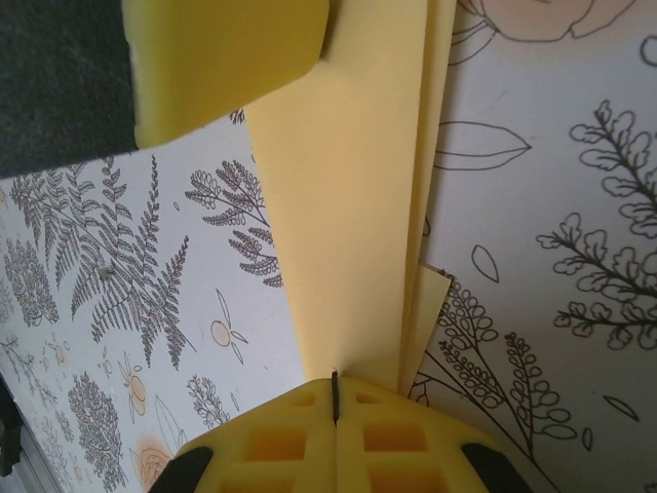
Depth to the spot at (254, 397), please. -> 11.5 cm
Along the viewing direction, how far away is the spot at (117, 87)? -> 5.0 cm
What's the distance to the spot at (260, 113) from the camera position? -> 9.3 cm
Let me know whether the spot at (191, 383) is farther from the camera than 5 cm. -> yes
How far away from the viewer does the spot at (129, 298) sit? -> 15.1 cm
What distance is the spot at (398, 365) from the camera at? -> 8.2 cm
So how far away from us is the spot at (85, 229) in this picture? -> 16.4 cm
